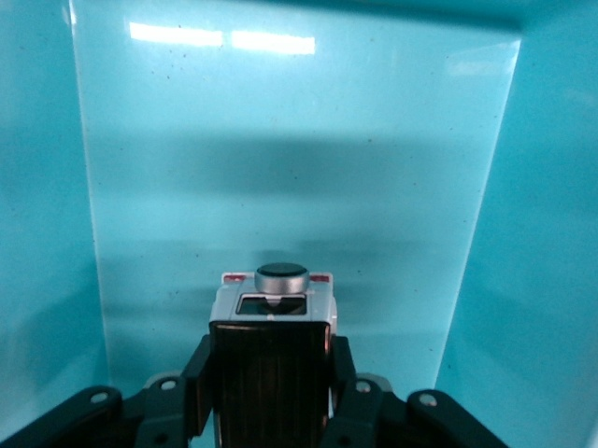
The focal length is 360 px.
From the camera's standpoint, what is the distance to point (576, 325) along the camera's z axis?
0.490 feet

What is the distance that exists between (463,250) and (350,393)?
0.143 metres

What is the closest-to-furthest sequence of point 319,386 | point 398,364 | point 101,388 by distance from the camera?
point 101,388 → point 319,386 → point 398,364

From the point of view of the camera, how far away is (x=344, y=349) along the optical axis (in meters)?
0.143

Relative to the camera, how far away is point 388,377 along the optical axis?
0.246 m

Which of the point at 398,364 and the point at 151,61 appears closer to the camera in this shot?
the point at 151,61

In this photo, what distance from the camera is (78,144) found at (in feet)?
0.575

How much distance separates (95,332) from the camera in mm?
203

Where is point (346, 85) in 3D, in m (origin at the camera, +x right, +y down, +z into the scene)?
(0.023, -0.072, 0.184)

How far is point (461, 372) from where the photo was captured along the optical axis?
0.734 ft

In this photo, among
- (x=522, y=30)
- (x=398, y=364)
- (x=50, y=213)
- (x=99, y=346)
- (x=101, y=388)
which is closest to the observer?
(x=101, y=388)

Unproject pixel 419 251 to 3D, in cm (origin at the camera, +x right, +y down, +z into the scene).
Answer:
(7.1, 1.6, 21.8)

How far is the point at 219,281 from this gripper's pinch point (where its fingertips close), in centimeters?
6.6

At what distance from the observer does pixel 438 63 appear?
7.29 inches

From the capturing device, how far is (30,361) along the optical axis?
5.90 inches

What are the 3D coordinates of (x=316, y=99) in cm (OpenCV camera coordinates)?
(0.8, -6.5, 18.5)

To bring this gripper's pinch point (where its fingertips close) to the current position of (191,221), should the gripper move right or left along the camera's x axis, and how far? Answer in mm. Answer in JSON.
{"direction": "left", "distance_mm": 50}

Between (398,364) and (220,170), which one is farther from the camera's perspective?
(398,364)

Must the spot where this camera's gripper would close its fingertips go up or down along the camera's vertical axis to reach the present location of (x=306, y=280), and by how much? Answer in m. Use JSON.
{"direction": "up", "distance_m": 0.037}

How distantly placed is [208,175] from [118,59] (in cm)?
6.8

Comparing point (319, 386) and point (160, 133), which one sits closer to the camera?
point (319, 386)

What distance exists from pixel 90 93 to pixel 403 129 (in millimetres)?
159

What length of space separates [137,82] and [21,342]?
0.125 meters

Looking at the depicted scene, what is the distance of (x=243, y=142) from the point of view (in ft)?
0.618

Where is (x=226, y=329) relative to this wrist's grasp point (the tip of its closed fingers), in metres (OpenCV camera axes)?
(-0.016, -0.022, -0.033)

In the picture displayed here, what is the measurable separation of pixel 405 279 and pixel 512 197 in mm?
76

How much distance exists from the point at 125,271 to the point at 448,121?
0.197 meters
